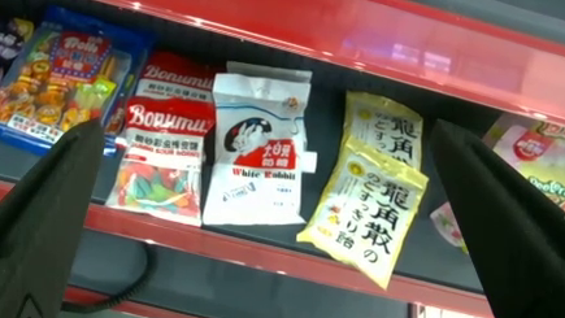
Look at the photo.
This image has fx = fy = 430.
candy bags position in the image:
(260, 155)
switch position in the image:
Not found.
